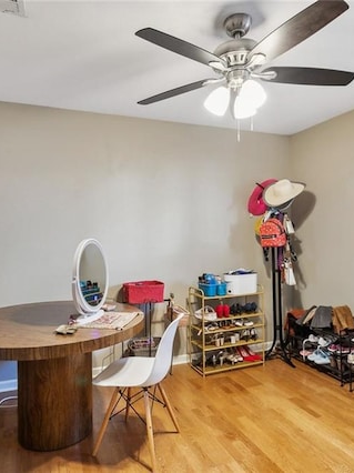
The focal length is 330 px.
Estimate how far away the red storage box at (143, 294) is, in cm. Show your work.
Opposite edges: (123, 293), (164, 289)
Real size: about 37.9 cm
Size in pixels = sqrt((164 - 123)^2 + (293 - 289)^2) = 41 px
Depth = focal length * real size / size in pixels = 330 * 37.9 / 41 = 305.0 cm
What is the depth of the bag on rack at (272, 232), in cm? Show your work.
Opposite edges: (272, 217), (272, 247)
Real size: about 30.1 cm
Size in pixels = 247 - 217 = 30 px
Depth = focal length * real size / size in pixels = 330 * 30.1 / 30 = 331.1 cm
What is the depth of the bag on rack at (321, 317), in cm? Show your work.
Opposite edges: (321, 305), (321, 329)
Real size: about 22.8 cm
Size in pixels = 329 - 305 = 24 px
Depth = focal length * real size / size in pixels = 330 * 22.8 / 24 = 313.5 cm
